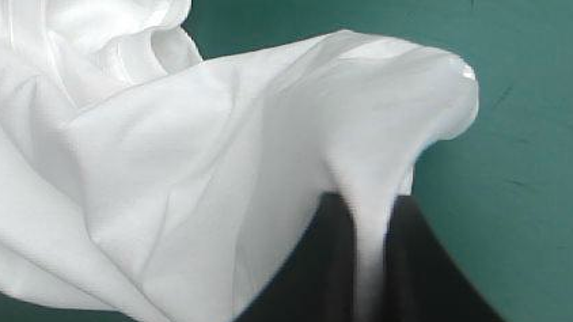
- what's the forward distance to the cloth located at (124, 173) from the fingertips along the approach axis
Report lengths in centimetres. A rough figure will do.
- 13cm
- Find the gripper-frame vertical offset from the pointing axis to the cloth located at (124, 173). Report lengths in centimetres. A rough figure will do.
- 6cm down
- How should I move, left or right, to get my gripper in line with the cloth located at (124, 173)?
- left
